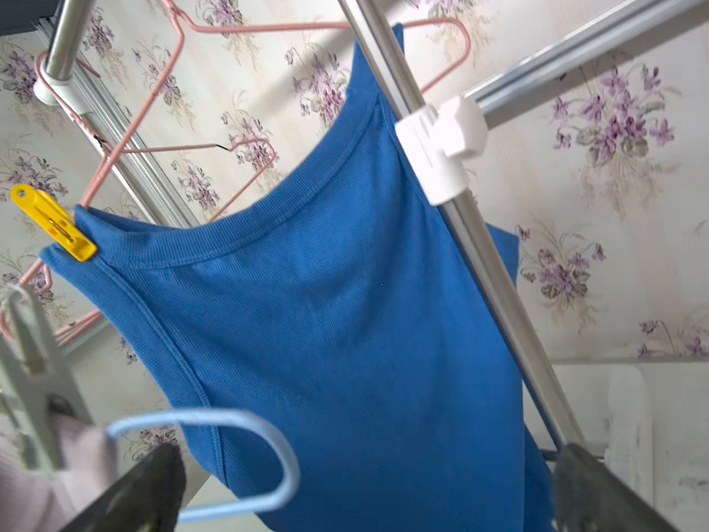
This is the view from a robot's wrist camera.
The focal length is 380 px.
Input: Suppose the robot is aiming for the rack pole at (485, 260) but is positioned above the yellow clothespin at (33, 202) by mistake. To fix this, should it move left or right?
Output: right
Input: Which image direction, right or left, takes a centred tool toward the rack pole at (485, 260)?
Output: right
